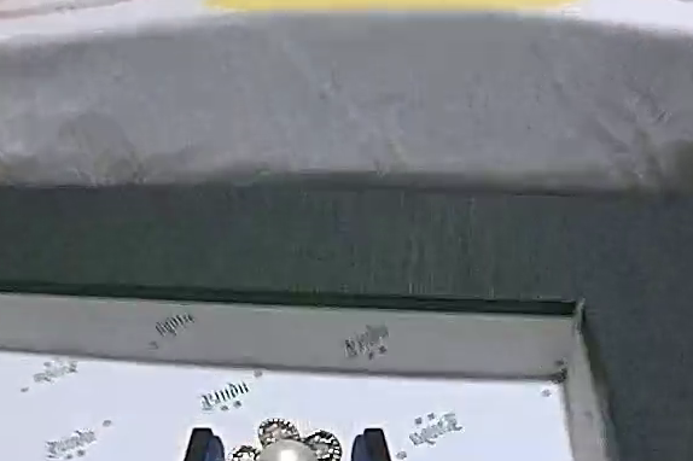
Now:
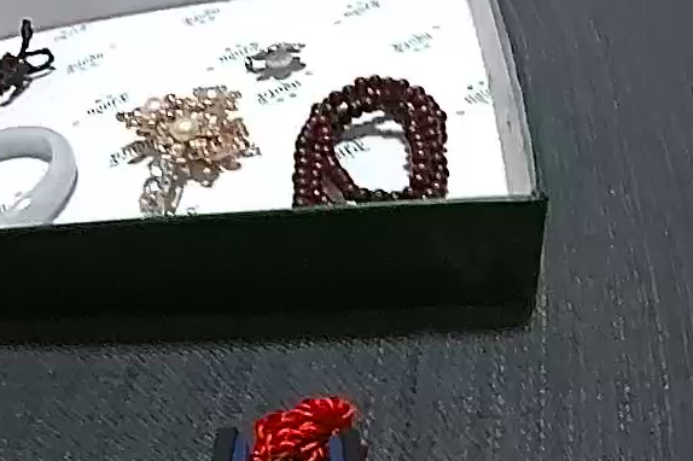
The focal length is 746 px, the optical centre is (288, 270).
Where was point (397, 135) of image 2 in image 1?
out of view
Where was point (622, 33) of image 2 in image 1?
out of view
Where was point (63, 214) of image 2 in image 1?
out of view
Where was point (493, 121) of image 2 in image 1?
out of view
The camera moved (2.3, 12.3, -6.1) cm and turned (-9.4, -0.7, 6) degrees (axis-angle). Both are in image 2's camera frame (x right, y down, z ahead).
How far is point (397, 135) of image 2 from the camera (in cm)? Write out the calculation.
Match in image 1: out of view, so can't triangulate
Depth ≈ 24.2 cm
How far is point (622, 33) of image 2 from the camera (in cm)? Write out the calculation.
Match in image 1: out of view, so can't triangulate
Depth ≈ 28.2 cm
